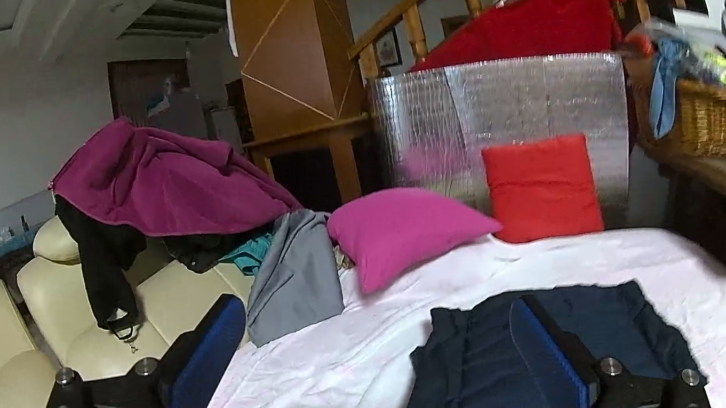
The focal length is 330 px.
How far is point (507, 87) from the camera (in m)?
1.105
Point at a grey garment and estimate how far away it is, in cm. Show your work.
Position in the image: (296, 292)
Edge pixels: (253, 282), (336, 266)
Span in the image = √((336 - 253)² + (282 - 266)²) = 85 px
Actual span ≈ 23.3 cm
Distance = focal length × actual span / span in the image = 330 × 23.3 / 85 = 90.5 cm
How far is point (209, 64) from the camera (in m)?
4.633
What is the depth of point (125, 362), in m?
0.485
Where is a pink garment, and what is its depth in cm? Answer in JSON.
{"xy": [157, 182], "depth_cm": 67.5}
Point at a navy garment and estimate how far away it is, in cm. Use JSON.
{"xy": [475, 393], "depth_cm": 41.5}
